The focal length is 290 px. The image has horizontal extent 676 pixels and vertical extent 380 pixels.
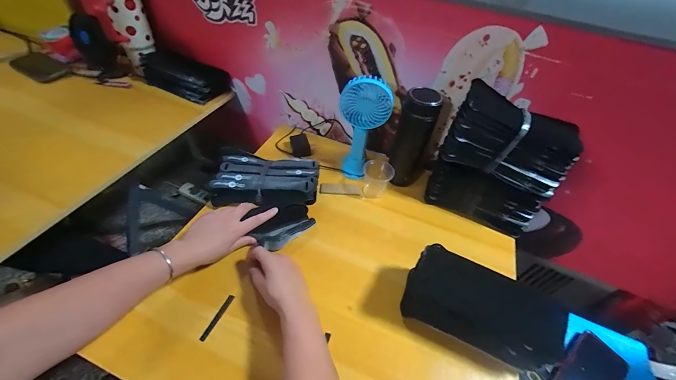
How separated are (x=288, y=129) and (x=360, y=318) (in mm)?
511

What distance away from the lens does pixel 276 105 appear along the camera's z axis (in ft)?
2.702

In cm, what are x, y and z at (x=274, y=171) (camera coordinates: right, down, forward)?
(-13.8, -3.9, 62.9)

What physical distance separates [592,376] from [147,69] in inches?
51.45

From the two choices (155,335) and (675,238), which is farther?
(675,238)

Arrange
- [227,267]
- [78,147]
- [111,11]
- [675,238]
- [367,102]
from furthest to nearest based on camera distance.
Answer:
1. [111,11]
2. [78,147]
3. [675,238]
4. [367,102]
5. [227,267]

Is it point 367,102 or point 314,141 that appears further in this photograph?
point 314,141

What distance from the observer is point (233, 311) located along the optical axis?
46.5 cm

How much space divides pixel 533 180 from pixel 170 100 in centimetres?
95.5

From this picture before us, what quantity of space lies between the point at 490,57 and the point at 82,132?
104.5 cm

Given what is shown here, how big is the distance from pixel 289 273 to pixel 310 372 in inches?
5.15

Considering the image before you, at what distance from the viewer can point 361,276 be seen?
0.500 meters

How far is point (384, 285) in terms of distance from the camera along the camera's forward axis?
19.55 inches

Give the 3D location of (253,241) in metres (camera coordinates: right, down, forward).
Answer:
(-0.156, 0.095, 0.536)

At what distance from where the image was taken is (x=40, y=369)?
32.2 centimetres

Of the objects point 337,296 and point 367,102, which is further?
point 367,102

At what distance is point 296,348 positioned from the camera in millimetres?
352

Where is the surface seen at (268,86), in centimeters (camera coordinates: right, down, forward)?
(-19.6, -29.1, 81.8)

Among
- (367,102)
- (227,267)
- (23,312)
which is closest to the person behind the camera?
(23,312)

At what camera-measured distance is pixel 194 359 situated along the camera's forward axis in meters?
0.425

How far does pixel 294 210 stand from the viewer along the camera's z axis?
0.561 m

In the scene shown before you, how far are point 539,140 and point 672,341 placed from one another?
819 millimetres

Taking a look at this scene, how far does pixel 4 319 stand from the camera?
321 millimetres
